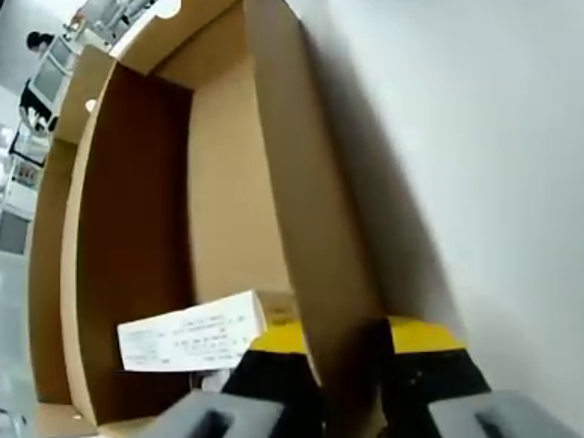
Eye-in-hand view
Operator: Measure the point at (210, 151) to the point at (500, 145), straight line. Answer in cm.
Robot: 20.7 cm
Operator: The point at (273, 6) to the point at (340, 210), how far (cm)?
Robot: 14.6 cm
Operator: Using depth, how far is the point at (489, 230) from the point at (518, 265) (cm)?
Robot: 2.2 cm
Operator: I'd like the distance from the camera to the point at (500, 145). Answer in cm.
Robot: 13.2 cm
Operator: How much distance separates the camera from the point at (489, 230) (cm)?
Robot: 12.9 cm
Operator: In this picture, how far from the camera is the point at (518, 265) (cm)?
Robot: 11.8 cm
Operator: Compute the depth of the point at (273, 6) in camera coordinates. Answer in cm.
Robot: 17.9 cm
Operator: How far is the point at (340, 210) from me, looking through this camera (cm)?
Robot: 14.3 cm
